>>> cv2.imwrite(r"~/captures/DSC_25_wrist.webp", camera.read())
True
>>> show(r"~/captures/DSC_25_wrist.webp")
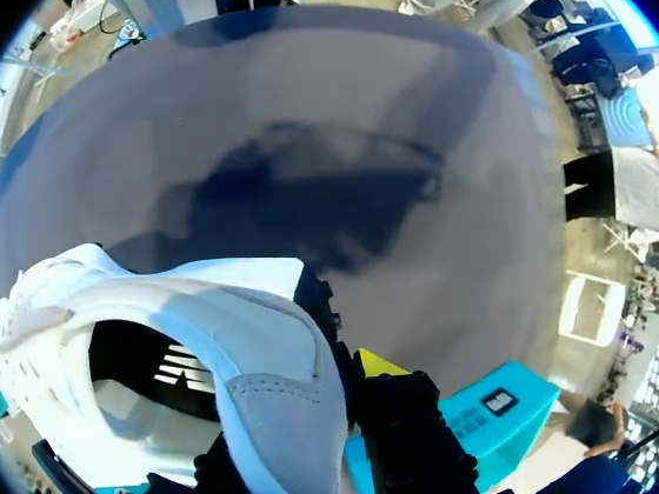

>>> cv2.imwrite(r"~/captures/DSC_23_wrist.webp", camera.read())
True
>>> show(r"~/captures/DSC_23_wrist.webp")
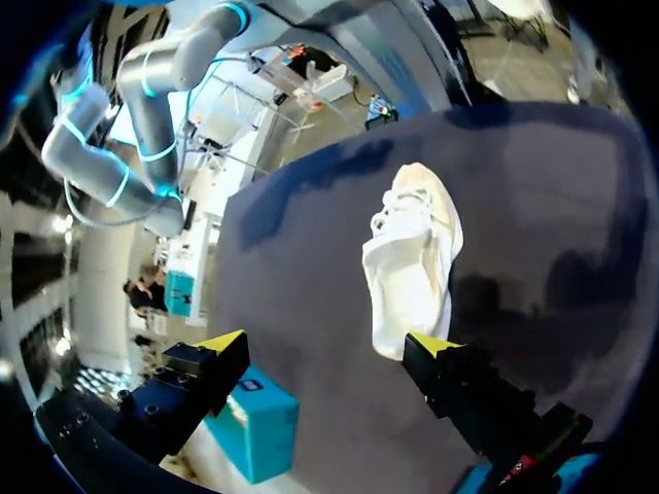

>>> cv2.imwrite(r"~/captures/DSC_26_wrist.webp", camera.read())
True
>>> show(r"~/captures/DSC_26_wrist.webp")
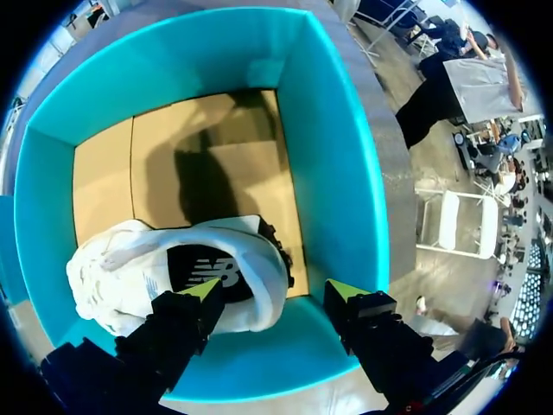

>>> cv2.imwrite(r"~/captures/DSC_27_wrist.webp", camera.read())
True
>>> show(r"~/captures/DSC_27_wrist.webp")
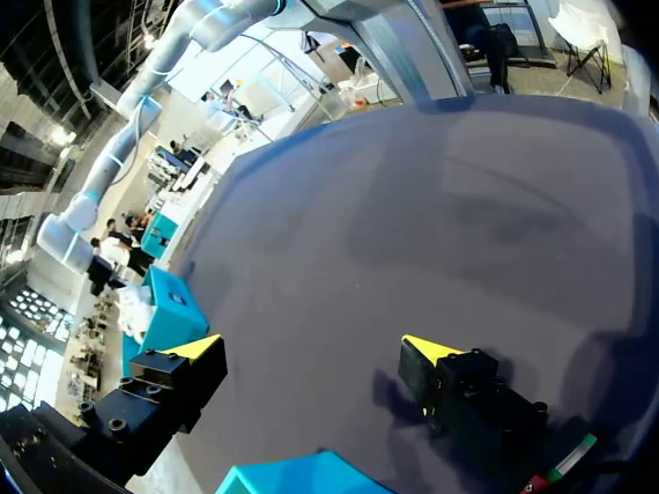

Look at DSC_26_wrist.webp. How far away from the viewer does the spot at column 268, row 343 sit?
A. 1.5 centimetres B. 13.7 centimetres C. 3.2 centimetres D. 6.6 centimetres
B
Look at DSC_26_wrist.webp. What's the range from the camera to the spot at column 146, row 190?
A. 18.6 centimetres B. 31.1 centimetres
A
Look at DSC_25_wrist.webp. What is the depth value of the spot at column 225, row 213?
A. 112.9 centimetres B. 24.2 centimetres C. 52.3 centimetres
B
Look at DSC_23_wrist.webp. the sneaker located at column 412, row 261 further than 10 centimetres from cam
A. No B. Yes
B
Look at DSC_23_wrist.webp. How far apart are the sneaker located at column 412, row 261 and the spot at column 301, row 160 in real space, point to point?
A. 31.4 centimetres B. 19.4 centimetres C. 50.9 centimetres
C
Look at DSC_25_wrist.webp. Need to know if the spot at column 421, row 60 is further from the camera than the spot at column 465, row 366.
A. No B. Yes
A
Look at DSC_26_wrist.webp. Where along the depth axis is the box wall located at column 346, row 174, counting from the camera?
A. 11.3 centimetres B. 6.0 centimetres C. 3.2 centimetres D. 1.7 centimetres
A
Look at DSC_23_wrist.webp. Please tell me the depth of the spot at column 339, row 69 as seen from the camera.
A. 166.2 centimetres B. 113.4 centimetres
A
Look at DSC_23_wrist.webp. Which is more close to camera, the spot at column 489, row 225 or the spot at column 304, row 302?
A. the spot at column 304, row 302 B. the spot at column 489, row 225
B
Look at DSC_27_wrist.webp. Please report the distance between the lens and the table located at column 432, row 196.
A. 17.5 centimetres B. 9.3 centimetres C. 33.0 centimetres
C
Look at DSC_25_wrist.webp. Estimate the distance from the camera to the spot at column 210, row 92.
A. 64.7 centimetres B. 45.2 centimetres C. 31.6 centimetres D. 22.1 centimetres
D
